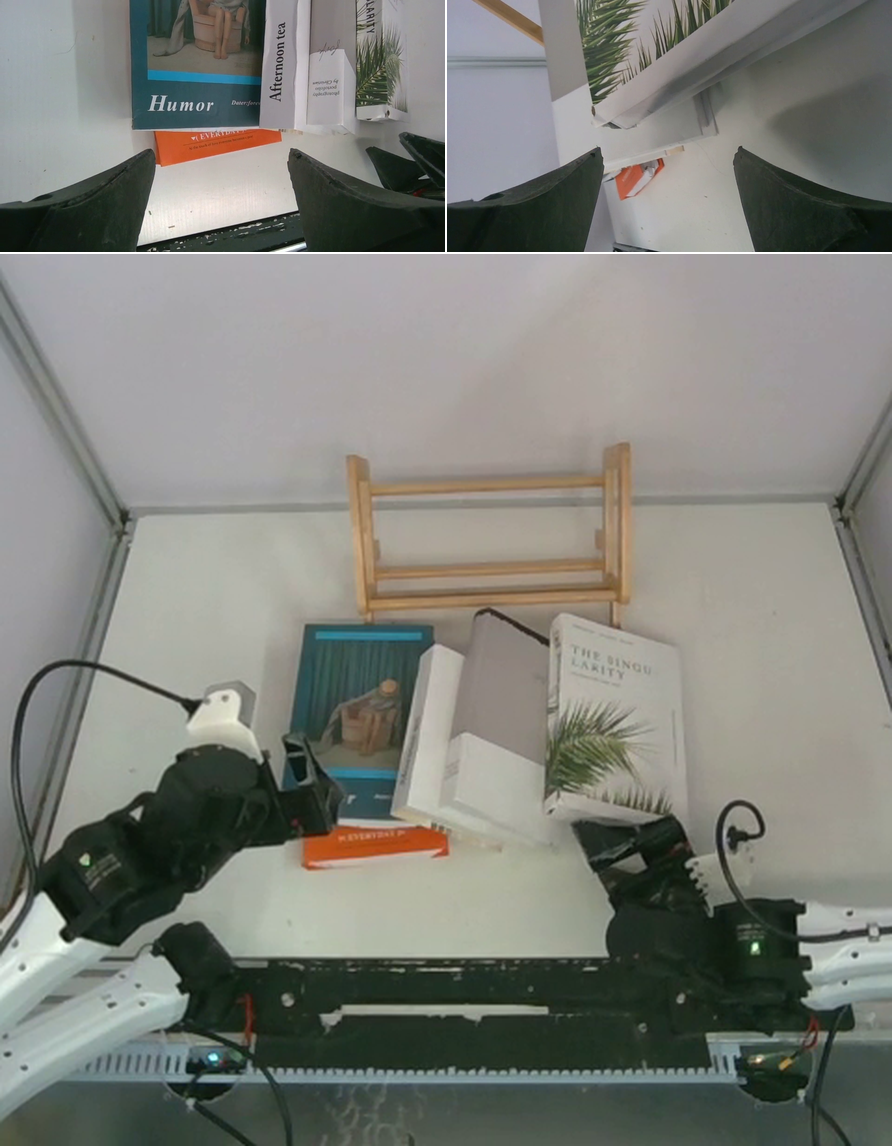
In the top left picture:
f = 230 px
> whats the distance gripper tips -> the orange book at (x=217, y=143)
0.15 meters
